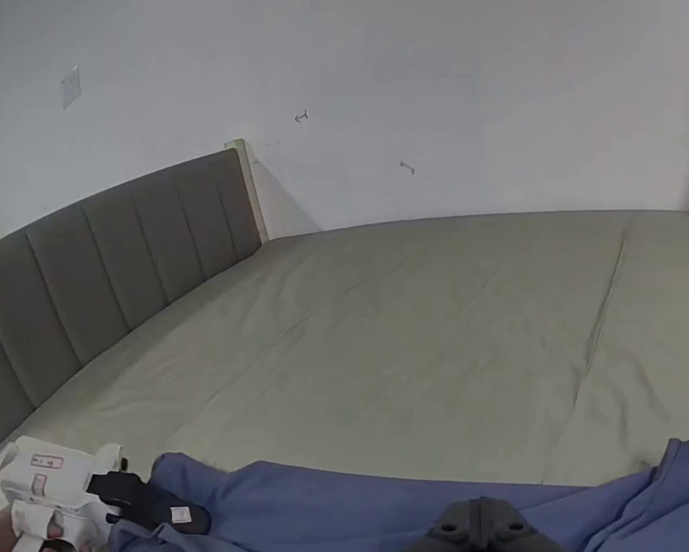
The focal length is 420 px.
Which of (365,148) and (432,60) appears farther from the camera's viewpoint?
(365,148)

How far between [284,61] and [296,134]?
253mm

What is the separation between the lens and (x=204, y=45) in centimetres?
140.2

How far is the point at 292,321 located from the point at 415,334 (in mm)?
260

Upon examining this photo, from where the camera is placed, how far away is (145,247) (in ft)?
3.584

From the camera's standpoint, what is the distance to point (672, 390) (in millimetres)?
330

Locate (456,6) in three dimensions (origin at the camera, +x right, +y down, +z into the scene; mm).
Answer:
(250, -764, 995)

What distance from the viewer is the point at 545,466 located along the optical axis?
308mm

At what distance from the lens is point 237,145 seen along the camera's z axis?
57.26 inches

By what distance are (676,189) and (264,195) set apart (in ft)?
4.427

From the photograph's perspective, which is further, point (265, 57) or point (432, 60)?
point (265, 57)

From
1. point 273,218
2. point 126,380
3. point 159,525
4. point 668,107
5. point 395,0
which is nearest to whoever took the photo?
point 159,525

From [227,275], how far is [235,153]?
469 mm

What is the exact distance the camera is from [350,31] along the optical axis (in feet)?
3.784

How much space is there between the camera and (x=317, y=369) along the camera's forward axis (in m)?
0.585

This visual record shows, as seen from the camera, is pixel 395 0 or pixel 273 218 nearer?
pixel 395 0

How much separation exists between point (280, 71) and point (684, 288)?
1.308m

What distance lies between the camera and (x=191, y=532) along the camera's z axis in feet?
1.045

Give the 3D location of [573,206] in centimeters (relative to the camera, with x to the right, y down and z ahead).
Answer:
(63.4, -21.7, 104.5)

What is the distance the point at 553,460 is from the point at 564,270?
460 millimetres

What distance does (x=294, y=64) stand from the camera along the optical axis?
1276 millimetres

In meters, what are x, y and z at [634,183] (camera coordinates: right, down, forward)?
(0.774, -0.287, 0.937)

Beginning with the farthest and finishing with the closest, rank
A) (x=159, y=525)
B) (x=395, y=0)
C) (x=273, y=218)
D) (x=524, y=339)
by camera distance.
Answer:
(x=273, y=218) → (x=395, y=0) → (x=524, y=339) → (x=159, y=525)
